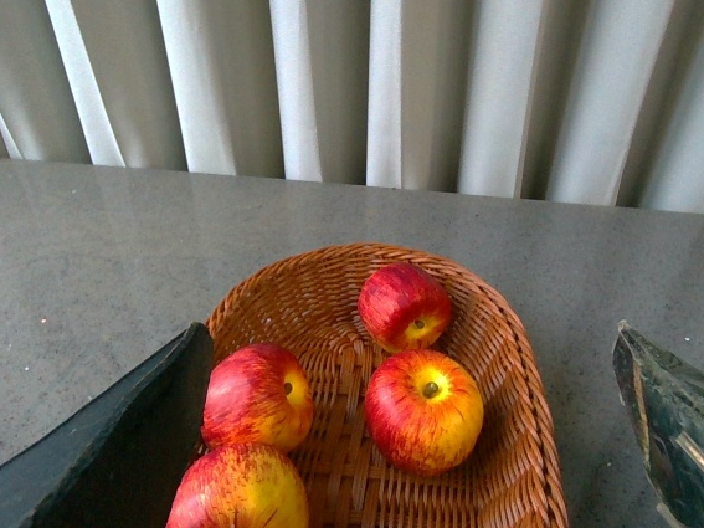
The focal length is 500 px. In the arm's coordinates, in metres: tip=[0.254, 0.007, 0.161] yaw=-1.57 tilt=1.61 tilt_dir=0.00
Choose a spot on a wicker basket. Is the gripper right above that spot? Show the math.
Wicker basket: at (519, 393)
Where the gripper would land: below the image
Offset right in the image ≈ 0.094 m
Offset up in the image ≈ 0.145 m
Image right, in the arm's axes = (cos(yaw), sin(yaw)) = (cos(-1.57), sin(-1.57)) = (0.001, -1.000)
Image up, in the arm's axes = (-sin(yaw), cos(yaw)) = (1.000, 0.001)
Move = offset right · image right + offset up · image up = 0.094 · (0.001, -1.000) + 0.145 · (1.000, 0.001) = (0.145, -0.094) m
Goal = tip + move = (0.254, 0.007) + (0.145, -0.094) = (0.399, -0.087) m
Distance to move = √(0.145² + (-0.094)²) = 0.173 m
Lined up (within 0.02 m)? 0.173 ≥ 0.02, so no
